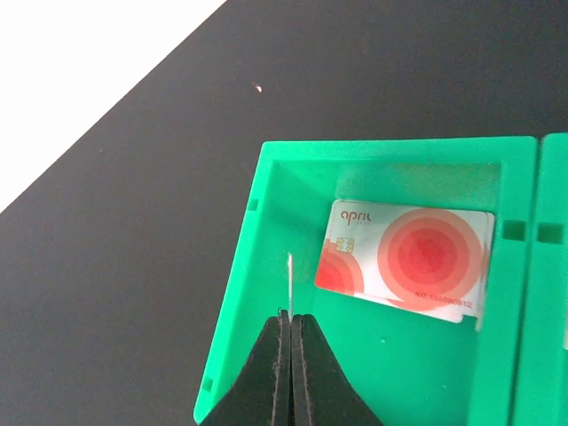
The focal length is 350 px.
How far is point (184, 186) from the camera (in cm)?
33.0
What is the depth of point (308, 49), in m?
0.295
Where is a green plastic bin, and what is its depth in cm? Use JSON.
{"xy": [422, 370], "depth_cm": 18.5}
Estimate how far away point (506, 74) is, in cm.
20.6
